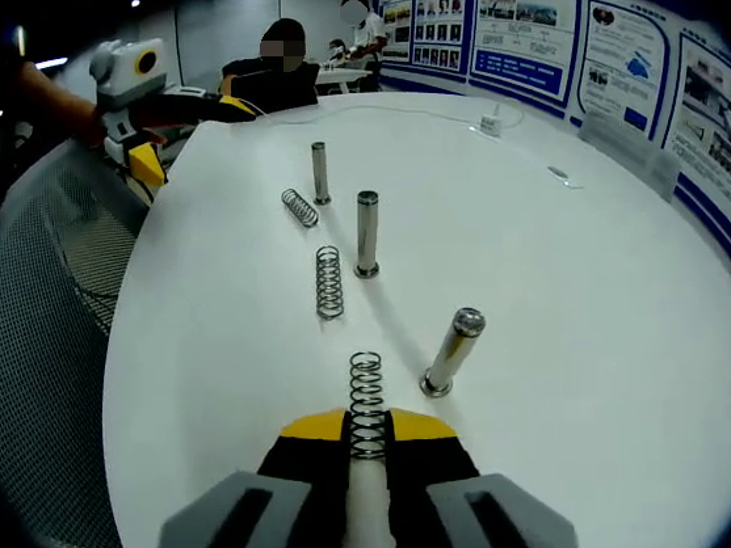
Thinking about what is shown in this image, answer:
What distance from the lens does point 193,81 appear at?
2598mm

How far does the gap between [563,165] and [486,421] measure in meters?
0.51

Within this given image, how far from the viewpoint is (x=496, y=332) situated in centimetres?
15.2

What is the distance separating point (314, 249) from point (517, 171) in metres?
0.32

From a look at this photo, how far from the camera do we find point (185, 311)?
16.0cm

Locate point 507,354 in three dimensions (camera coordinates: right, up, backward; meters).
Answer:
(0.082, -0.046, -0.140)

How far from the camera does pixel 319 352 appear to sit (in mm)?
144

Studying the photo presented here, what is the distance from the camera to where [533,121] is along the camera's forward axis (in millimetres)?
709

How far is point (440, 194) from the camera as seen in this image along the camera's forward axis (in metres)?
0.27

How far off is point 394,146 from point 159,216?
1.071 feet

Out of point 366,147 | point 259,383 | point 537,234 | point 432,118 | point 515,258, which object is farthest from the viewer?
point 432,118

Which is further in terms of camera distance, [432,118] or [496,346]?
[432,118]

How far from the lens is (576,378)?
124 mm

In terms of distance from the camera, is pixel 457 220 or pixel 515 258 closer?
pixel 515 258

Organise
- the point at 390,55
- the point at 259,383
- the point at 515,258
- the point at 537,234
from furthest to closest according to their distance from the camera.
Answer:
1. the point at 390,55
2. the point at 537,234
3. the point at 515,258
4. the point at 259,383

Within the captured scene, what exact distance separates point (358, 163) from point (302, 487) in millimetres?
327

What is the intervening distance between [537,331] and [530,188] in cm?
23.2

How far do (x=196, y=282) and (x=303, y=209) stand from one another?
0.11m

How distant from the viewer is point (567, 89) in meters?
1.32

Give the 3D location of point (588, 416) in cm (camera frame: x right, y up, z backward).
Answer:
(13.1, -8.3, -10.6)

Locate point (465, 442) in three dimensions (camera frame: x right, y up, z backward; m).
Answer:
(0.047, -0.080, -0.107)

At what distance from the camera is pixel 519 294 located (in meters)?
0.17

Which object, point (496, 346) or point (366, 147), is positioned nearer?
point (496, 346)
